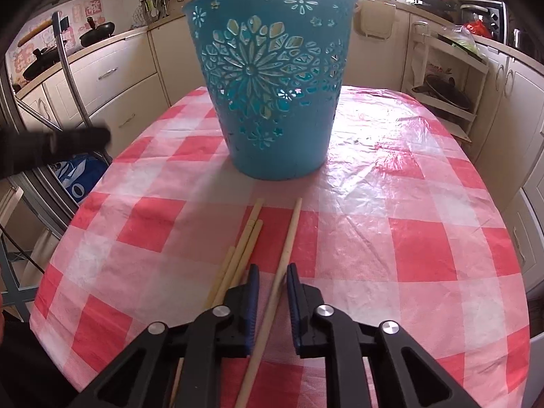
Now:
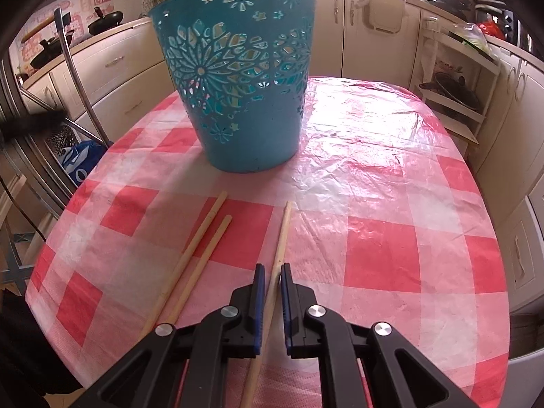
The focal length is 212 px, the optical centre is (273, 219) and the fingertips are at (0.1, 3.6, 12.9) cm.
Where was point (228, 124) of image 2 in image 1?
[271, 129]
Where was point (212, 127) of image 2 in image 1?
[252, 132]
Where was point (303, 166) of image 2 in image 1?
[336, 172]
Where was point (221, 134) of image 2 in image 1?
[261, 139]
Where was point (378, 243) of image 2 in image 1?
[419, 240]
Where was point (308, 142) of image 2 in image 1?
[335, 148]
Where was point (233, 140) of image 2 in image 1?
[273, 146]
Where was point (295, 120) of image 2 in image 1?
[330, 127]
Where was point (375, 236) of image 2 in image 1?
[415, 234]
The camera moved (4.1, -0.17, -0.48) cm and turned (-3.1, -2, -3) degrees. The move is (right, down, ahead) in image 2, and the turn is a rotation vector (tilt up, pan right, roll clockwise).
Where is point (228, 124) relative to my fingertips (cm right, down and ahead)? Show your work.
Match in image 1: (271, 129)
Lens distortion: too large to triangulate
Depth by eye ≈ 14.4 cm
Right of the camera ≈ -3.4 cm
Down from the camera ≈ -7.0 cm
From the fingertips = (right, down, depth) - fingertips = (-3.4, -7.0, 14.4) - (0.1, 3.6, 12.9) = (-3.5, -10.6, 1.5) cm
Between the fingers? no
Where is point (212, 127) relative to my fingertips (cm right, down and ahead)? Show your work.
Match in image 1: (252, 132)
Lens distortion: too large to triangulate
Depth by eye ≈ 15.0 cm
Right of the camera ≈ -4.8 cm
Down from the camera ≈ -7.2 cm
From the fingertips = (right, down, depth) - fingertips = (-4.8, -7.2, 15.0) - (0.1, 3.6, 12.9) = (-4.9, -10.8, 2.1) cm
Between the fingers? no
